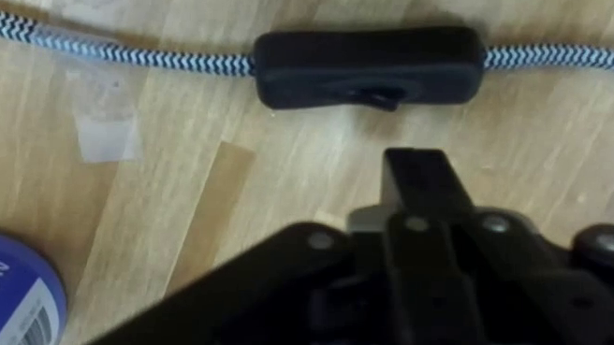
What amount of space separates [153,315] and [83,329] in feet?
0.443

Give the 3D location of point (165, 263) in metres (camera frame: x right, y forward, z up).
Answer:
(-0.044, 0.215, -0.028)

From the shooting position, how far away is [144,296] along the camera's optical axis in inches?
8.64

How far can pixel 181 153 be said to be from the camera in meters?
0.201

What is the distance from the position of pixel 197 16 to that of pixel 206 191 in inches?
2.06

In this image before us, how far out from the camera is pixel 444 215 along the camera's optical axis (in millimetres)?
135

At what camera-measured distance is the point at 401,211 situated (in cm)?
13.4

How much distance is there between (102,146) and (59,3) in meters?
0.043

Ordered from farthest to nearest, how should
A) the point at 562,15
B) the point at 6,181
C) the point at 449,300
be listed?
the point at 6,181, the point at 562,15, the point at 449,300

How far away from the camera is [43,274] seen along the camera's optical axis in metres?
0.206

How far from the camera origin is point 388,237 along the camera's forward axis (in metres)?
0.125

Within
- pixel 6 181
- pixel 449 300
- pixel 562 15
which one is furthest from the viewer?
pixel 6 181

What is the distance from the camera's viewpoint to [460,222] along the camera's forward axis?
132 millimetres

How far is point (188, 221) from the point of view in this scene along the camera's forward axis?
20.9cm

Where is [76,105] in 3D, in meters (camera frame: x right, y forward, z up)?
(-0.066, 0.195, 0.019)

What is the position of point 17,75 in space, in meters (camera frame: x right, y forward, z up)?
(-0.082, 0.192, 0.028)

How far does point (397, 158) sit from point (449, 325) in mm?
72

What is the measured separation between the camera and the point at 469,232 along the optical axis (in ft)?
0.422

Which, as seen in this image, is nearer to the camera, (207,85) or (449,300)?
(449,300)

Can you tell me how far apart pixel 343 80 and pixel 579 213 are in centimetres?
8.8

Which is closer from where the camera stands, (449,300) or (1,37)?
(449,300)

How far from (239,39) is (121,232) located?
71 mm

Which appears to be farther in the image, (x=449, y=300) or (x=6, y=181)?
(x=6, y=181)
